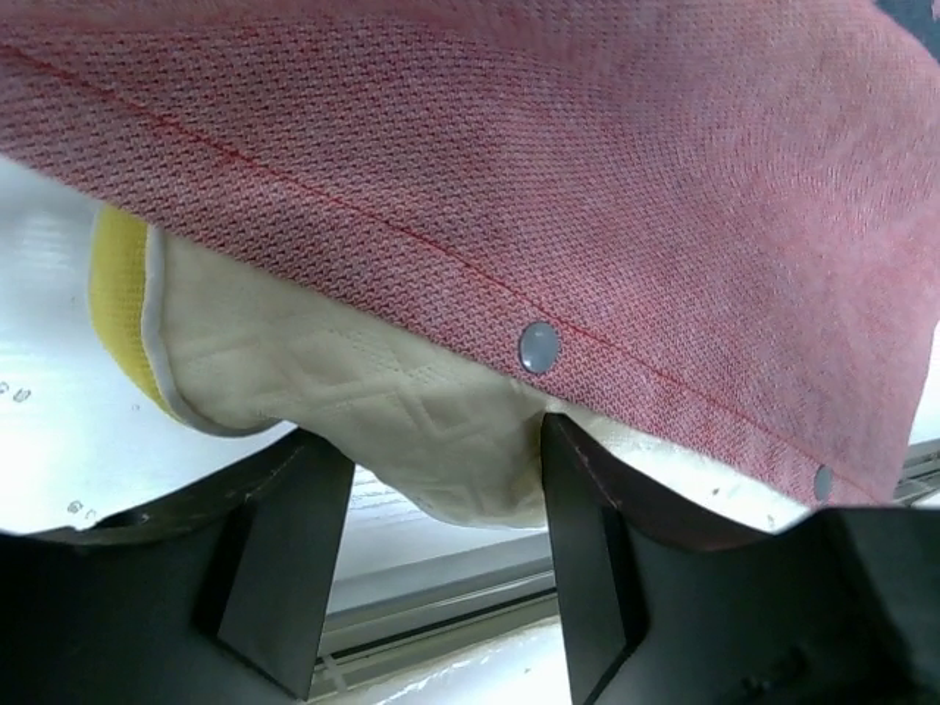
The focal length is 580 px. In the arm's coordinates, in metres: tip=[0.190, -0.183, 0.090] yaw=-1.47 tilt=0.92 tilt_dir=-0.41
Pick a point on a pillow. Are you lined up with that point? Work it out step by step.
Pillow: pixel (426, 426)
Spot straight below the gripper: (446, 422)
Gap right in the image ~ -0.017 m
Gap up in the image ~ 0.006 m
Image right, in the arm's axes = (cos(yaw), sin(yaw)) = (cos(-1.47), sin(-1.47)) = (0.101, -0.995)
Image up, in the arm's axes = (-sin(yaw), cos(yaw)) = (0.995, 0.101)
Move = gap right * image right + gap up * image up = -0.017 * (0.101, -0.995) + 0.006 * (0.995, 0.101) = (0.004, 0.018) m
New position = tip + move = (0.190, -0.183) + (0.004, 0.018) = (0.194, -0.165) m
Distance to move = sqrt(0.004**2 + 0.018**2) = 0.018 m
Lined up (within 0.02 m)? 0.018 < 0.02, so yes
